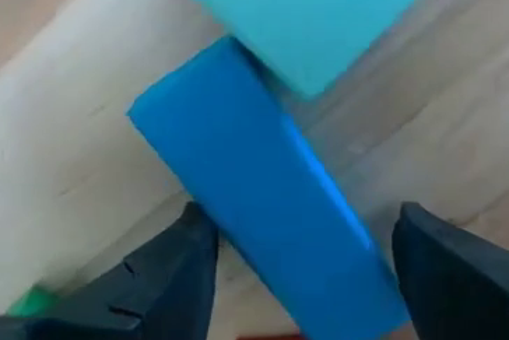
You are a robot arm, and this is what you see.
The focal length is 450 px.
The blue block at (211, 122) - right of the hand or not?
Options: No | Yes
No
